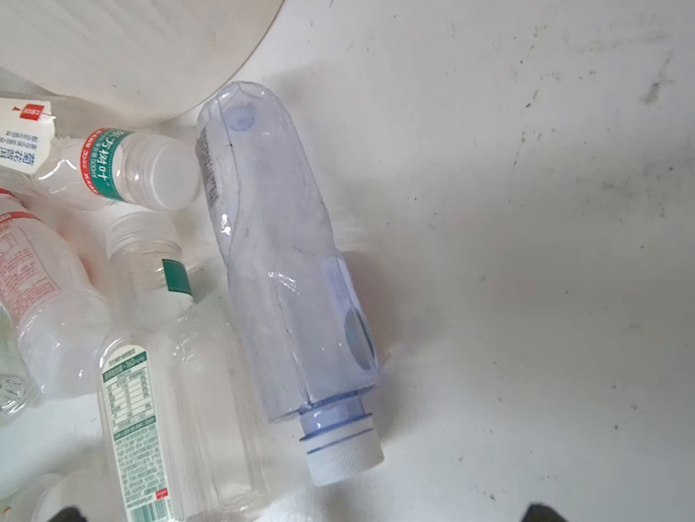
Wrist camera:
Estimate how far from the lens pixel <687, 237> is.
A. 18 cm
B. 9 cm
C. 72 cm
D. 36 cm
A. 18 cm

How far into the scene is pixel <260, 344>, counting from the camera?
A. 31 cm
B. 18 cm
B. 18 cm

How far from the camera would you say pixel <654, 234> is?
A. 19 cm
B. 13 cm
A. 19 cm

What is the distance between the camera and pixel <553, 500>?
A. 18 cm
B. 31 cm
A. 18 cm

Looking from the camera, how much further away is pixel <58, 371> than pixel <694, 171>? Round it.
3 cm

